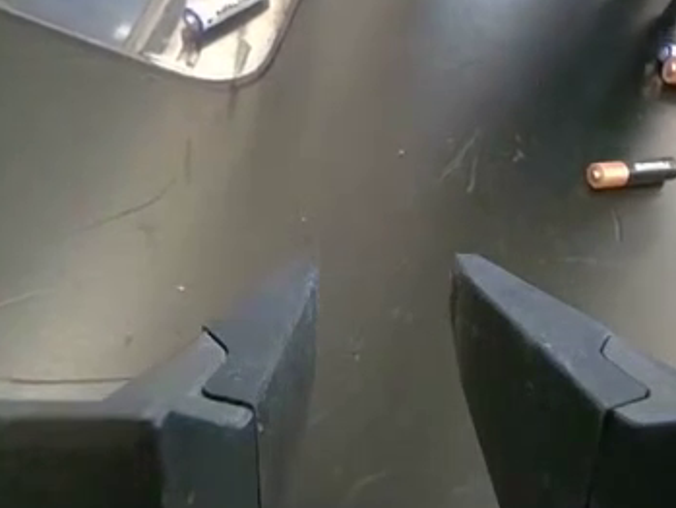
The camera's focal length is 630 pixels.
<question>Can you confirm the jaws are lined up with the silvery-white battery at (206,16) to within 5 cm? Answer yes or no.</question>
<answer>No</answer>
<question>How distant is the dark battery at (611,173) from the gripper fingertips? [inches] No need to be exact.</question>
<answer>7</answer>
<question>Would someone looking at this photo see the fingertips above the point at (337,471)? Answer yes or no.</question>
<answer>Yes</answer>
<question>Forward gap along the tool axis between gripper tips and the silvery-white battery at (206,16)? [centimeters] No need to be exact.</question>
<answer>16</answer>
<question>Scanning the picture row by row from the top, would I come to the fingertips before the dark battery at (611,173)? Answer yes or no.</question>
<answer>No</answer>
